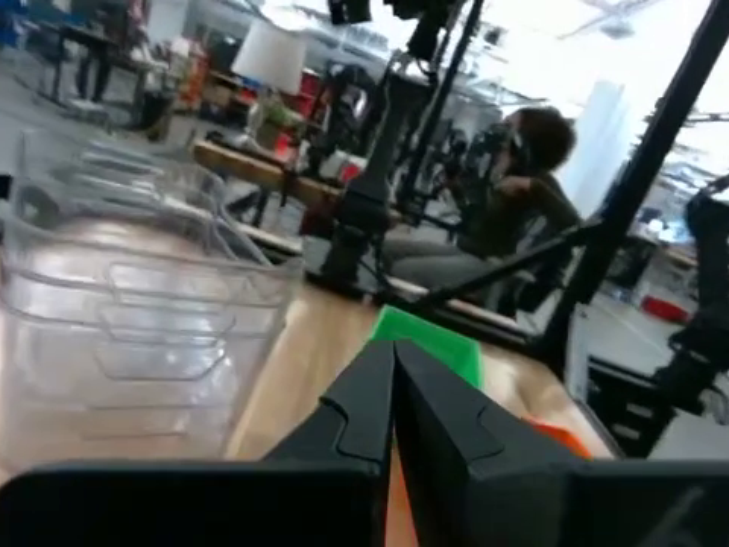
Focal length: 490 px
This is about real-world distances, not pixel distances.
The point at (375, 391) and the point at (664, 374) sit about 0.92 metres from each other.
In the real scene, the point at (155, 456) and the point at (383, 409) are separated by 0.32 metres, point to point.
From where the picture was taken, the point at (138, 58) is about 4.95 metres away.
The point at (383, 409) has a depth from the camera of 0.07 metres.
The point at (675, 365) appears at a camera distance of 0.82 metres.
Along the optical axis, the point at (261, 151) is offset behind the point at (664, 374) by 1.09 metres.
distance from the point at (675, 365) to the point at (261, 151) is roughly 1.56 metres
